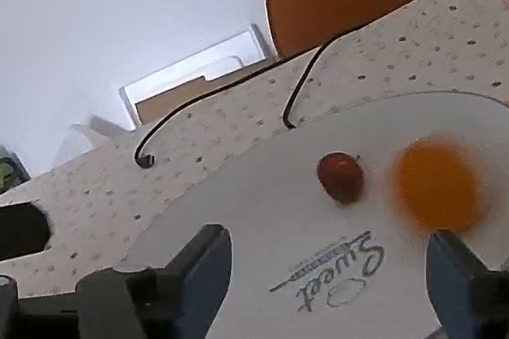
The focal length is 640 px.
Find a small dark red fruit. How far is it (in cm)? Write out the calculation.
Position in the image: (338, 173)
Opposite edges: (328, 154), (355, 201)
Size in pixels = √((355 − 328)² + (201 − 154)²) = 54 px
Physical size ≈ 2.8 cm
Distance = focal length × physical size / size in pixels = 640 × 2.8 / 54 = 33.2 cm
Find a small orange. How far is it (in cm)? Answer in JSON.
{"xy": [433, 177], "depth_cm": 26.6}
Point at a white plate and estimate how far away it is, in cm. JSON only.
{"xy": [323, 316], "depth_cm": 26.4}
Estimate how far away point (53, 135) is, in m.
1.952
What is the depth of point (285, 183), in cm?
35.2
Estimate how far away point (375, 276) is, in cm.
27.4
